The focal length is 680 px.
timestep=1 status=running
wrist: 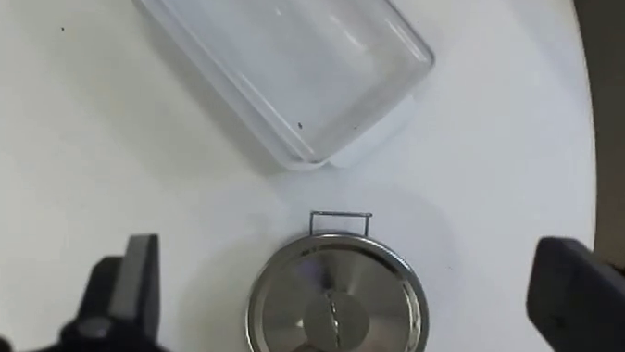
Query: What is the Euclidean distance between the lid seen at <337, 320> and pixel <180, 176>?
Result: 12.6 centimetres.
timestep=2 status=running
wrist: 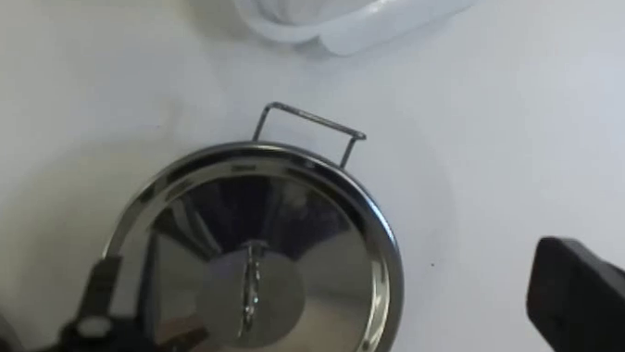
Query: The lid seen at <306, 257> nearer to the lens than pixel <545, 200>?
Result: Yes.
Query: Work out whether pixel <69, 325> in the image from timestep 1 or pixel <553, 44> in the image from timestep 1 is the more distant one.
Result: Pixel <553, 44> in the image from timestep 1.
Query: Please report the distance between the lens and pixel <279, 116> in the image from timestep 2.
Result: 25.1 centimetres.
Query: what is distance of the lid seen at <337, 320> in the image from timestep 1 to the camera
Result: 38.0 centimetres.
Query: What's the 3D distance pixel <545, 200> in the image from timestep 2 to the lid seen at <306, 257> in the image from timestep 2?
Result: 10.4 centimetres.
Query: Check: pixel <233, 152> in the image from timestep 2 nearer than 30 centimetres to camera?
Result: Yes.
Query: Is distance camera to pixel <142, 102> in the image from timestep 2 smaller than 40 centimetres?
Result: Yes.
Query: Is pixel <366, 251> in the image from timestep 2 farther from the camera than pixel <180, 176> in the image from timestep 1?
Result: No.
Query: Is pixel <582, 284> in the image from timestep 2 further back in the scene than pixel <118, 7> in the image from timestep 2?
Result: No.
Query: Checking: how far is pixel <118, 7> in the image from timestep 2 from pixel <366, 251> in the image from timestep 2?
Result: 12.2 centimetres.
